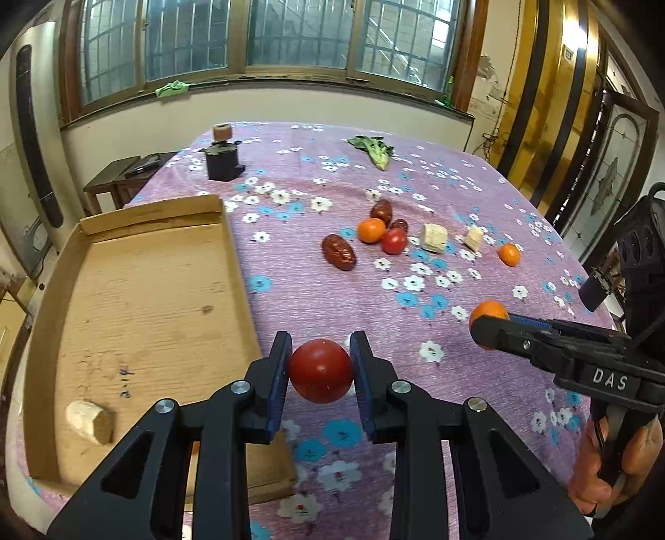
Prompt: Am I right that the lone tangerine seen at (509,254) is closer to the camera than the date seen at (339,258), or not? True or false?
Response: false

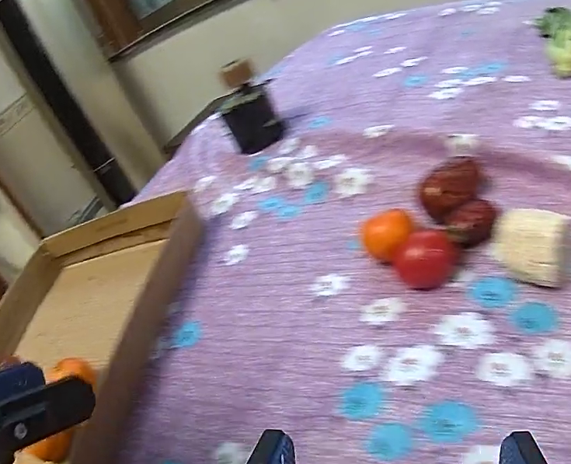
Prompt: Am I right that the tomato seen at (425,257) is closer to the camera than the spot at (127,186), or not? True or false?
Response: true

